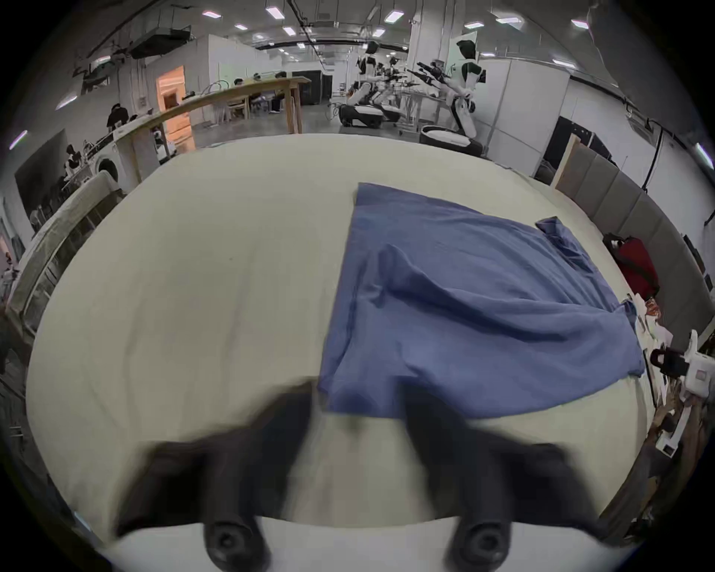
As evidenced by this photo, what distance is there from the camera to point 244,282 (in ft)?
0.71

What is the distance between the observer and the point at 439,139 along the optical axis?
174.1 centimetres

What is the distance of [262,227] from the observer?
0.910 ft

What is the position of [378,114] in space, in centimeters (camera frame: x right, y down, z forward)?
(31.4, -266.0, 255.3)

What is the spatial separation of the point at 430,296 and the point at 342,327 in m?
0.09

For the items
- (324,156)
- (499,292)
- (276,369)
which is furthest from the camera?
(324,156)

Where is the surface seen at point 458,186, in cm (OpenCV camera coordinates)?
(24.0, -23.9, 43.4)

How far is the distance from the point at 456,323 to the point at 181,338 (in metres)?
0.28

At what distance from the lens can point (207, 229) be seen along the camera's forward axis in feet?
0.89

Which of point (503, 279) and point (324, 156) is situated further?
point (324, 156)

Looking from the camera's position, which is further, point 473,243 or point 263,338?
point 473,243

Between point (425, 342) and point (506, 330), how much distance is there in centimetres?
10.1

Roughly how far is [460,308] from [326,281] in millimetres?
141

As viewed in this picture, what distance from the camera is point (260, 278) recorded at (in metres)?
0.22

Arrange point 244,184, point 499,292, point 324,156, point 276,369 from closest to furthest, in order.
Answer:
point 276,369
point 499,292
point 244,184
point 324,156

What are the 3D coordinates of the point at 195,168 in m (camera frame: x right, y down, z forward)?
(-0.506, -0.368, 0.463)

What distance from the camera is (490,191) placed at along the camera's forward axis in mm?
458

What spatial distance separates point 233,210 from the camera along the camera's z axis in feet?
1.01

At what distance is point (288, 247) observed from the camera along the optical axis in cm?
25.3

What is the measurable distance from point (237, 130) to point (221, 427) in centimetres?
493.9

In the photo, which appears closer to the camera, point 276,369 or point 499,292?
point 276,369

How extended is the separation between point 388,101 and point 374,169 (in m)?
4.74

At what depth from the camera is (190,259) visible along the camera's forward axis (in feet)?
0.77
